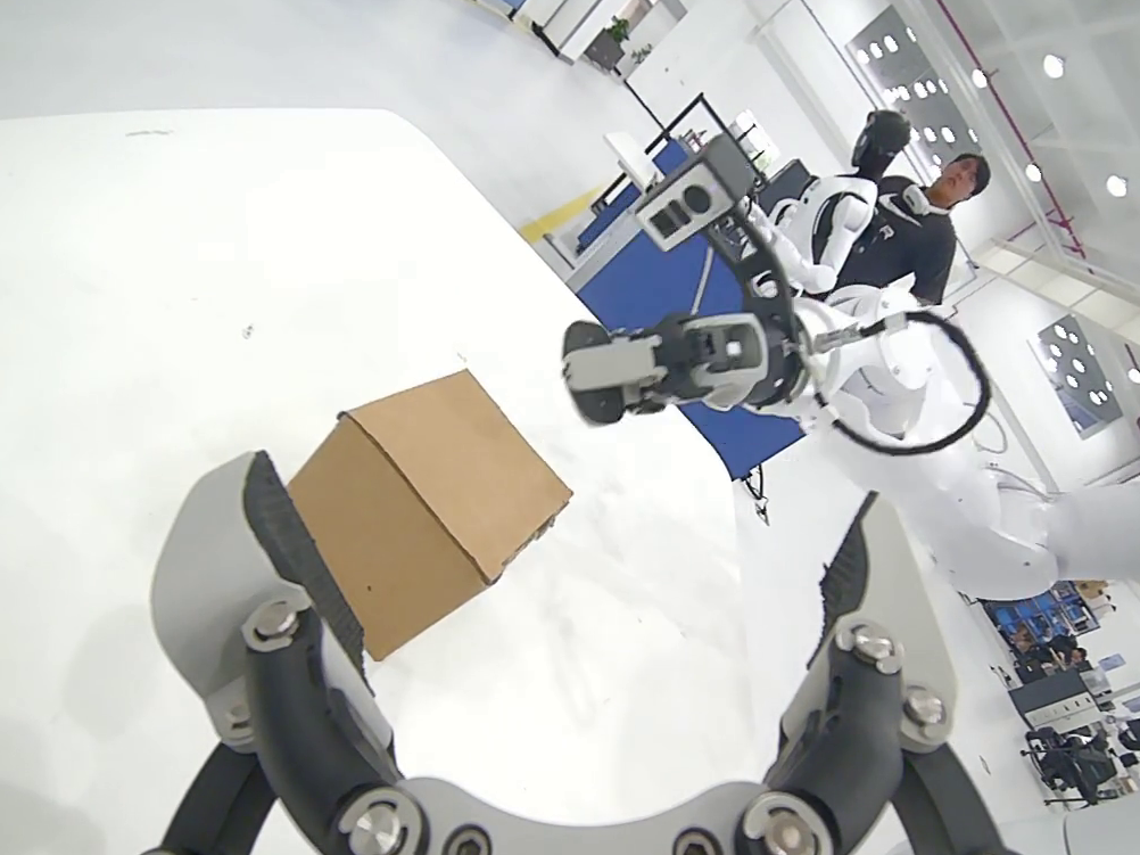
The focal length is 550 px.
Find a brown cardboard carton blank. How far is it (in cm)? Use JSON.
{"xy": [423, 492], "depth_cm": 19.6}
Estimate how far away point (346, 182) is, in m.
0.425
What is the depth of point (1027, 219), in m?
6.275
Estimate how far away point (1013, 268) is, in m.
6.278
